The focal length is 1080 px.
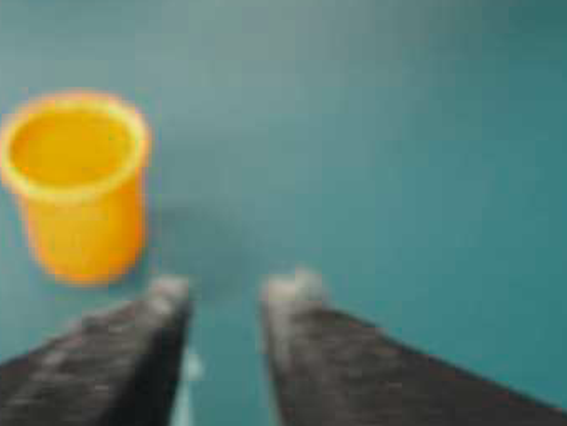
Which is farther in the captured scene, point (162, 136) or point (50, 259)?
point (162, 136)

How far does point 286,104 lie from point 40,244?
0.514ft

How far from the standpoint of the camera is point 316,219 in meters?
0.498

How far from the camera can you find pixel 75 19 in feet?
1.936

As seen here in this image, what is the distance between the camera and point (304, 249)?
0.485 metres

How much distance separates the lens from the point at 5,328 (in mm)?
445

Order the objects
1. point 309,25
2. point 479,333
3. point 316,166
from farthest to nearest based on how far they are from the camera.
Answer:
1. point 309,25
2. point 316,166
3. point 479,333

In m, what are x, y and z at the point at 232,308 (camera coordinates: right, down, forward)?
(-0.022, 0.041, 0.460)

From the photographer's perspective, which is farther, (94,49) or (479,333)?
(94,49)

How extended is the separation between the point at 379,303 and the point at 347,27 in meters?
0.190

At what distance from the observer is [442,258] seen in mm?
484

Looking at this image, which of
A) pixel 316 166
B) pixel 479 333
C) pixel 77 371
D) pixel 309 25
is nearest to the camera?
pixel 77 371

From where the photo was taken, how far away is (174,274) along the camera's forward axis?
0.471 m

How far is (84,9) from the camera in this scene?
0.597 m

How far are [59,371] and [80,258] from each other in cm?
32.8

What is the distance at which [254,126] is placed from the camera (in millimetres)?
539

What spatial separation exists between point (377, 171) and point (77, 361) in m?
0.393

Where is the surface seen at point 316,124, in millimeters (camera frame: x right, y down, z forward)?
(16, -44, 541)

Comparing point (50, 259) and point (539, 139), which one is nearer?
point (50, 259)

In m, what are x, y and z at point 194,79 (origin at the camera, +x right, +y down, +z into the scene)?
(-0.046, -0.069, 0.561)

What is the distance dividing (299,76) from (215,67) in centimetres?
4.4

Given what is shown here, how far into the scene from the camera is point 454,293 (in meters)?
0.471

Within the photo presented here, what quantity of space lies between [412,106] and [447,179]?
0.173 ft
